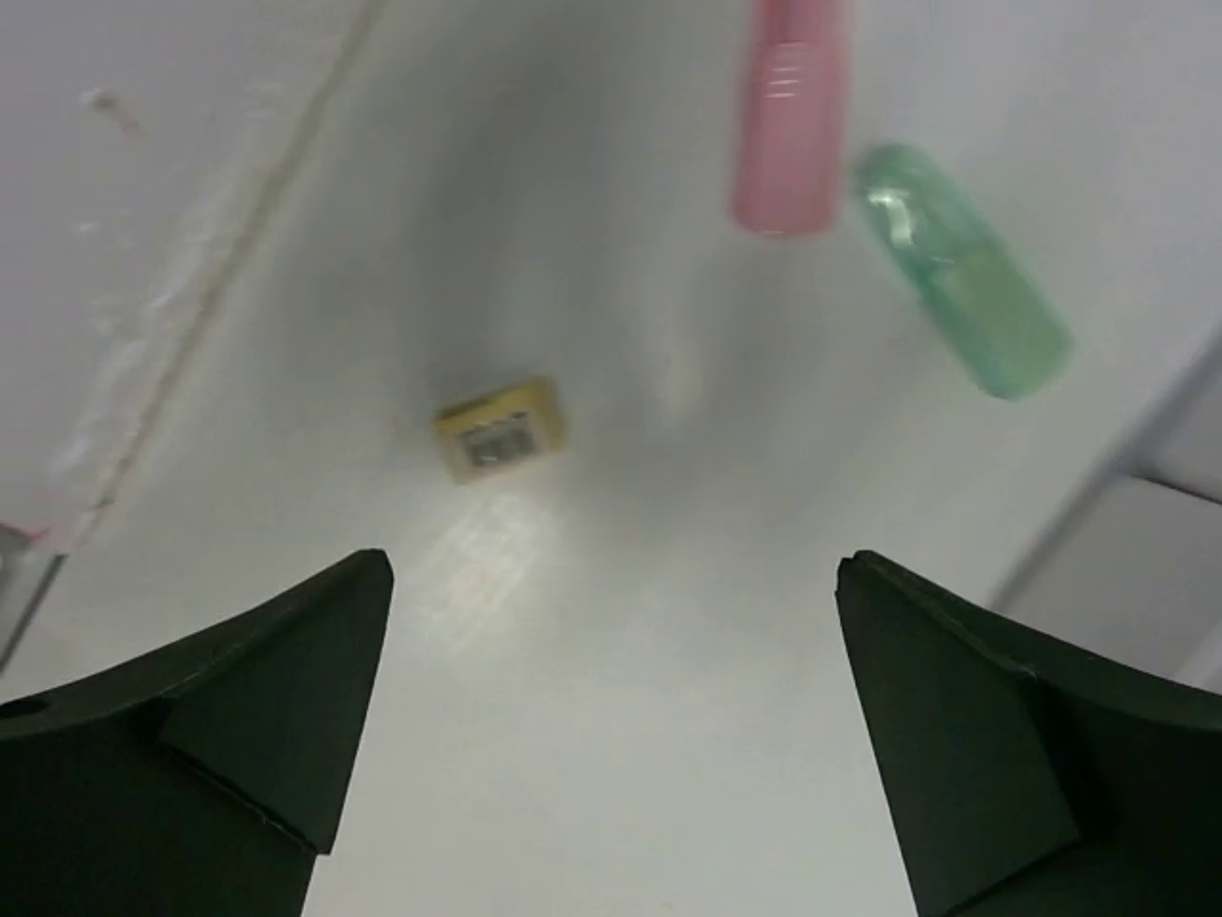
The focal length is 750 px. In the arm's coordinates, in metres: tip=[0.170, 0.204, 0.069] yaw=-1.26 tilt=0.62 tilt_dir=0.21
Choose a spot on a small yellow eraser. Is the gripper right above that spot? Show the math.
Small yellow eraser: pixel (506, 428)
Spot straight below the gripper: (593, 472)
Gap right in the image ≈ -0.025 m
Gap up in the image ≈ 0.015 m
Image right, in the arm's axes = (cos(yaw), sin(yaw)) = (cos(-1.26), sin(-1.26)) = (0.306, -0.952)
Image up, in the arm's axes = (-sin(yaw), cos(yaw)) = (0.952, 0.306)
Move = gap right × image right + gap up × image up = -0.025 × (0.306, -0.952) + 0.015 × (0.952, 0.306) = (0.007, 0.028) m
Goal = tip + move = (0.170, 0.204) + (0.007, 0.028) = (0.177, 0.232) m
Length of the move = √(0.007² + 0.028²) = 0.029 m
Lined up (within 0.02 m)? 0.029 ≥ 0.02, so no
